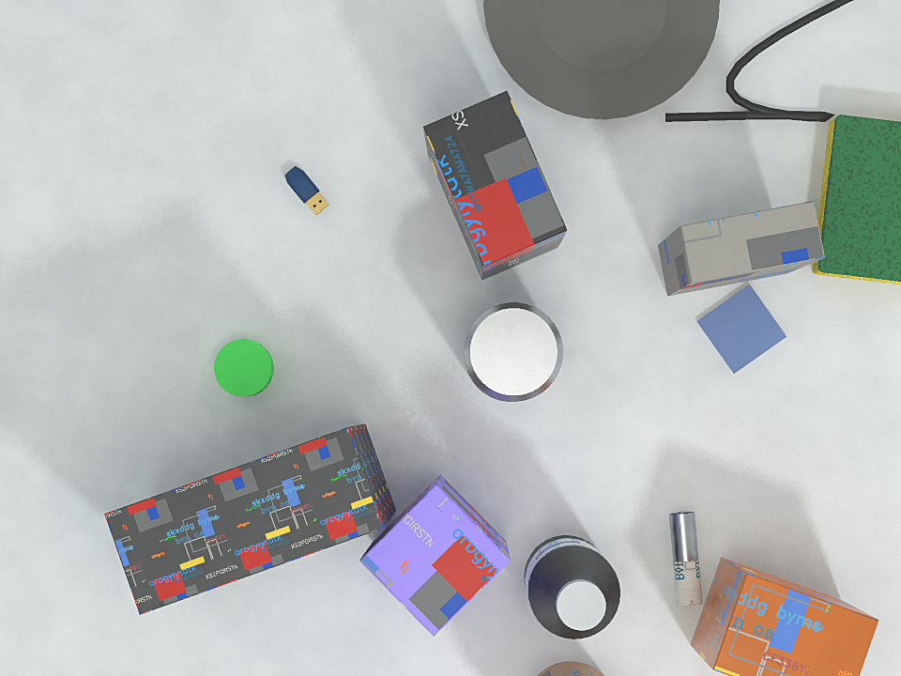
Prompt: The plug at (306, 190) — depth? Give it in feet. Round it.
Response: 5 feet

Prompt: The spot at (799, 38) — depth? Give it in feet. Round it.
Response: 5 feet

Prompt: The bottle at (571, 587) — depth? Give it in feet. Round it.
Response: 5 feet

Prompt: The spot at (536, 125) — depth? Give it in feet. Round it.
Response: 5 feet

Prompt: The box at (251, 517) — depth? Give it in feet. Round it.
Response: 5 feet

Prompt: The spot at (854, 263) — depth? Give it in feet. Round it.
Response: 5 feet

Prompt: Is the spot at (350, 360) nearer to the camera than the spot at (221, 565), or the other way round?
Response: the spot at (221, 565)

